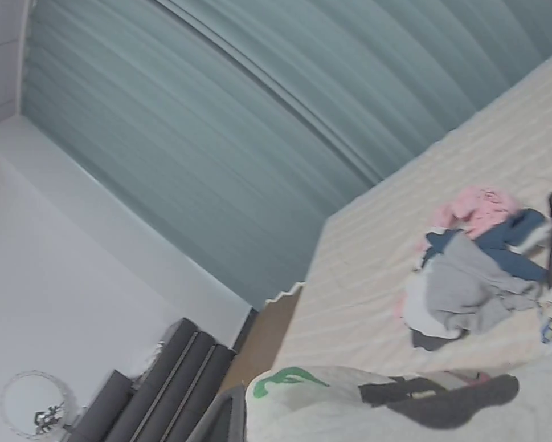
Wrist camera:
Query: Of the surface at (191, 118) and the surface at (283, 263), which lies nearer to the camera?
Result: surface at (191, 118)
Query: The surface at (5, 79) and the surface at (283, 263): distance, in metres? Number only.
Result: 2.74
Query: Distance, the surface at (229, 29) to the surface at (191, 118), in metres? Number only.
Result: 0.58
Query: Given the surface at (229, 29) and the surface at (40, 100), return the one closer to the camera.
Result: surface at (229, 29)
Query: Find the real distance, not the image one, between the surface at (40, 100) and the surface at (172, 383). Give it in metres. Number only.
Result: 2.55
